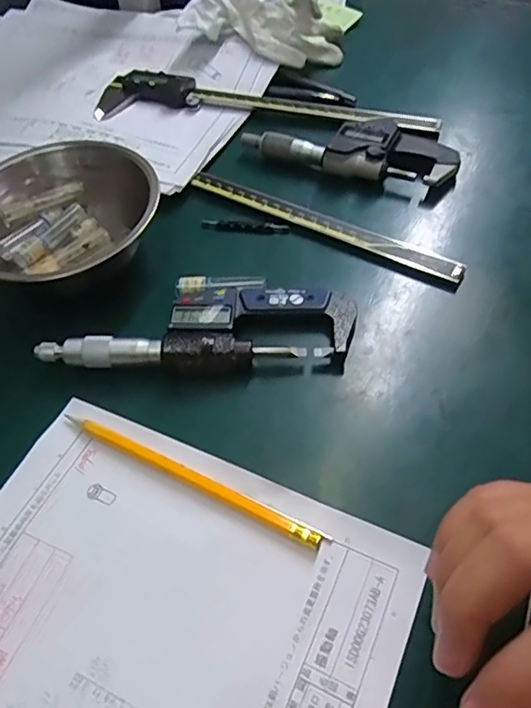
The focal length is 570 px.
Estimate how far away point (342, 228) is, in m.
0.385
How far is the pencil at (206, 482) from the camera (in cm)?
28.7
